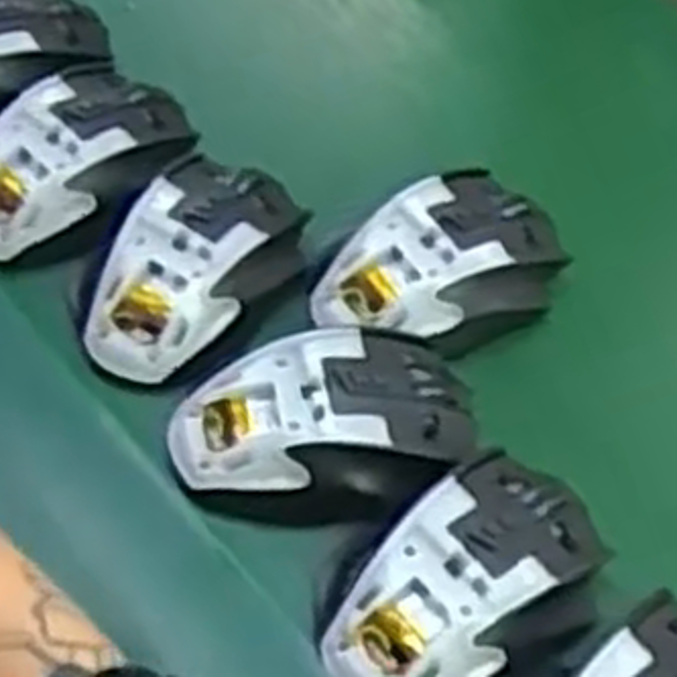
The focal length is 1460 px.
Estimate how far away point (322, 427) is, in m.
0.55
